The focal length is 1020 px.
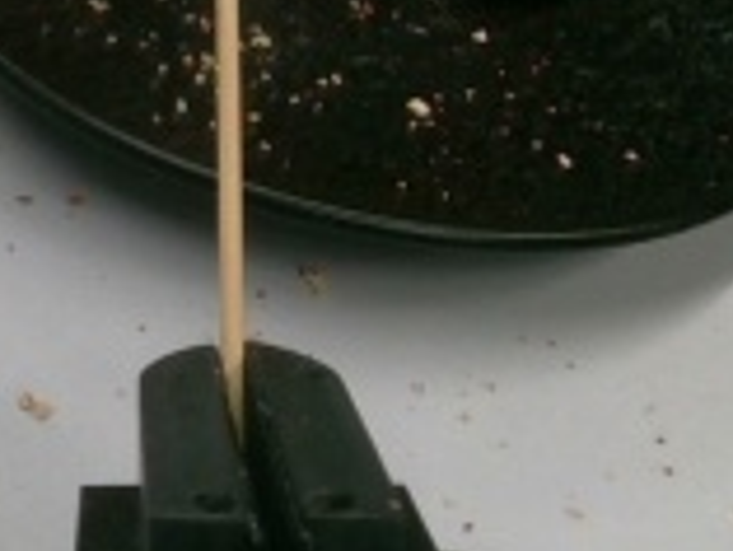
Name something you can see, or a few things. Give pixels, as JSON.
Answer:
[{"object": "thin wooden skewer", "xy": [231, 100]}]

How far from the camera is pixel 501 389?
182mm

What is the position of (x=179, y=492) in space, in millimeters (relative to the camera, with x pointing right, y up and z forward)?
(-15, -17, 78)

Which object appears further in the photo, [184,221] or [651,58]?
[651,58]

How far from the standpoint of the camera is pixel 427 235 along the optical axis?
0.168m

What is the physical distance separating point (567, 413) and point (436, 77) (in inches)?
3.07

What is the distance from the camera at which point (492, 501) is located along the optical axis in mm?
166

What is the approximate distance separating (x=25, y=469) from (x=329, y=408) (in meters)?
0.070

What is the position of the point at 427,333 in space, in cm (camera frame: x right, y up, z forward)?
(1.0, -1.1, 18.6)

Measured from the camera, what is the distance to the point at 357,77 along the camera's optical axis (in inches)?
8.43

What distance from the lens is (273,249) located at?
0.188 metres

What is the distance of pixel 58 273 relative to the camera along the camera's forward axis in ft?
0.555

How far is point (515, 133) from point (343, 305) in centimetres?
5.4

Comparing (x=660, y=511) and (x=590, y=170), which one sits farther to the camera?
(x=590, y=170)

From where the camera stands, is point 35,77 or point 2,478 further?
point 35,77

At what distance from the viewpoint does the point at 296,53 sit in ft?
0.704

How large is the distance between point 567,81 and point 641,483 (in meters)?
0.092

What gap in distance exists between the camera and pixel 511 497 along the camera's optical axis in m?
0.168
